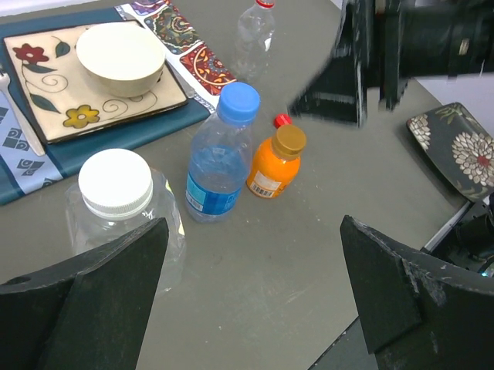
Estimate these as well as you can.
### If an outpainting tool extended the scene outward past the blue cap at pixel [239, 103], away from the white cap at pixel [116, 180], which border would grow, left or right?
right

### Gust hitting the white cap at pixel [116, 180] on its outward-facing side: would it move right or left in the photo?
right

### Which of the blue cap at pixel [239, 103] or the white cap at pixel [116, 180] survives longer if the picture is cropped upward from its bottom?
the blue cap

